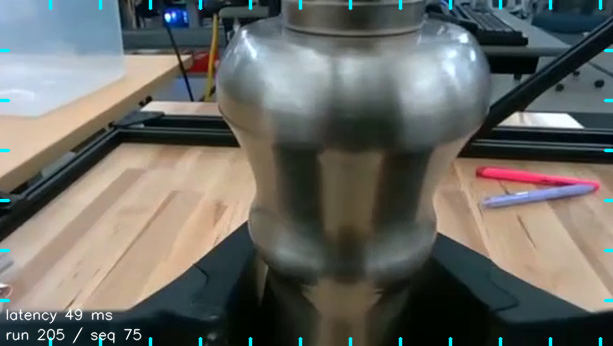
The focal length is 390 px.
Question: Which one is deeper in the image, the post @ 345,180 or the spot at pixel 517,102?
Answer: the spot at pixel 517,102

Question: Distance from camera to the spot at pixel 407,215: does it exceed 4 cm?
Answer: yes

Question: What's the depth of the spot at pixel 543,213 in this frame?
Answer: roughly 43.3 cm

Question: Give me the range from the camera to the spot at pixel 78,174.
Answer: roughly 51.2 cm

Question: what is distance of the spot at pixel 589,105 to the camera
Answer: roughly 308.4 cm

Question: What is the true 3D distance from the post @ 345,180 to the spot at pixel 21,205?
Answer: roughly 48.2 cm

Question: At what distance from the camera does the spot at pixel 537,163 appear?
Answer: roughly 52.9 cm

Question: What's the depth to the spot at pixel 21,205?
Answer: roughly 42.0 cm

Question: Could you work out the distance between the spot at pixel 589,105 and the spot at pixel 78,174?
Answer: roughly 363.8 cm

